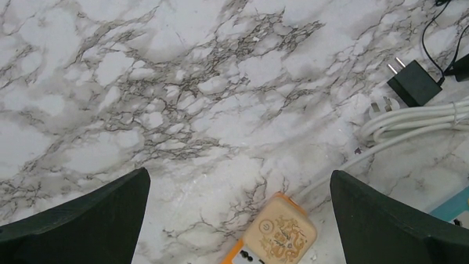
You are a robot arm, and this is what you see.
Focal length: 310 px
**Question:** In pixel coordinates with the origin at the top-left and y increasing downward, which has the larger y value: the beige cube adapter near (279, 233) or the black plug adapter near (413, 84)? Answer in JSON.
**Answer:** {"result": "the beige cube adapter"}

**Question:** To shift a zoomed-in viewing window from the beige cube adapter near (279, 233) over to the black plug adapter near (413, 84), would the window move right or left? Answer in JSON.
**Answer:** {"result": "right"}

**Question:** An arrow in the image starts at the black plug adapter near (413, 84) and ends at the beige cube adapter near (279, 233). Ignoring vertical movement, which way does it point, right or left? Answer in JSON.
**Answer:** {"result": "left"}

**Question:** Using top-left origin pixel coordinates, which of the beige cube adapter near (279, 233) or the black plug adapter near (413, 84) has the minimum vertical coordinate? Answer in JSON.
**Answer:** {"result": "the black plug adapter"}

